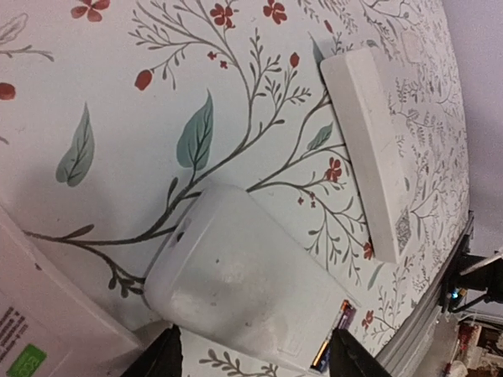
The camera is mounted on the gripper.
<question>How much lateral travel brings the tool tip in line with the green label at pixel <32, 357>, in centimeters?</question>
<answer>6.3 cm to the left, more or less.</answer>
